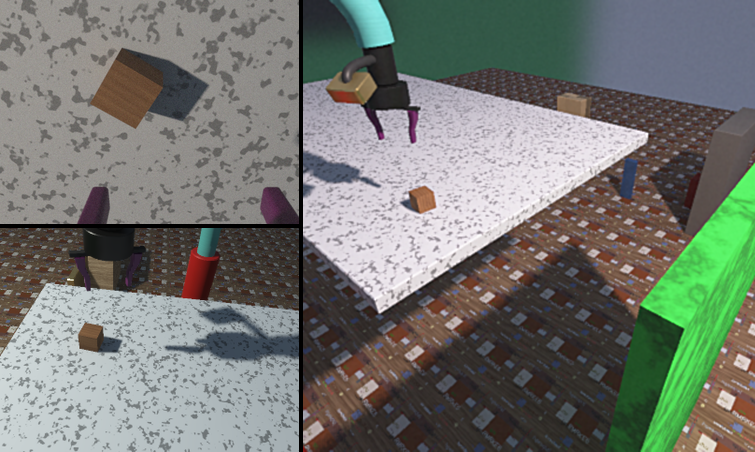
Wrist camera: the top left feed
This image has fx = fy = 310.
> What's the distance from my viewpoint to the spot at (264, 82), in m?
0.233 m
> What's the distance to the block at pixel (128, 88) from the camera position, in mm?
202 mm
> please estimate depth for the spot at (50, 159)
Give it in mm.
268 mm
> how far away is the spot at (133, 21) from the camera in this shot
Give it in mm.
219 mm
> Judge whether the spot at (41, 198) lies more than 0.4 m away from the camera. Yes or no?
No
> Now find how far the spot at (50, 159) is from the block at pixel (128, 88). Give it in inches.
4.4 in
